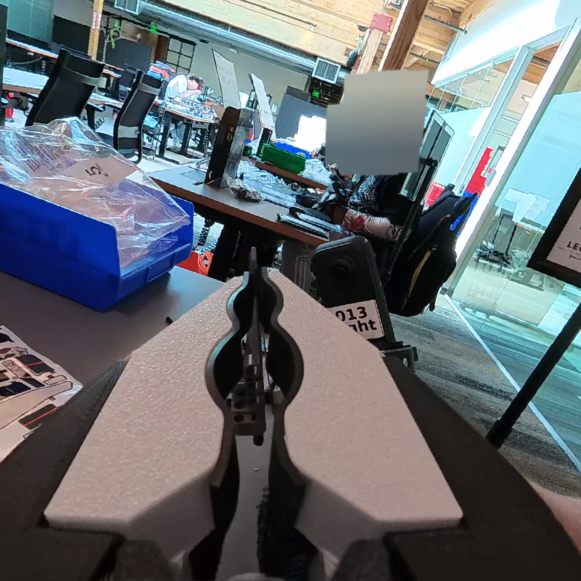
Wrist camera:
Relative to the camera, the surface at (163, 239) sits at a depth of 538 mm.
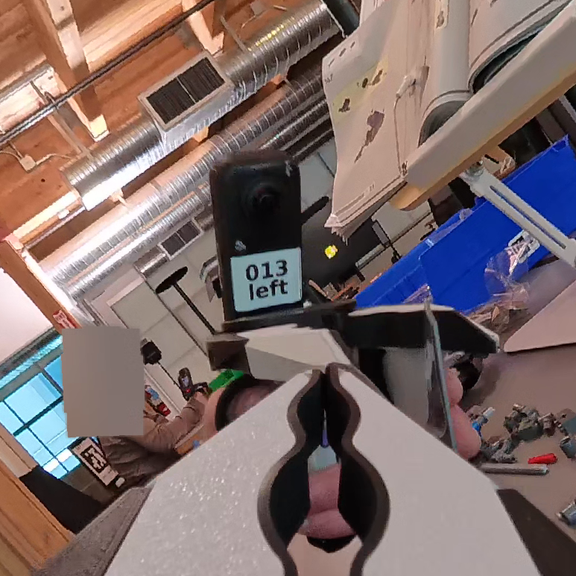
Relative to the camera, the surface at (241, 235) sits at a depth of 322 mm.
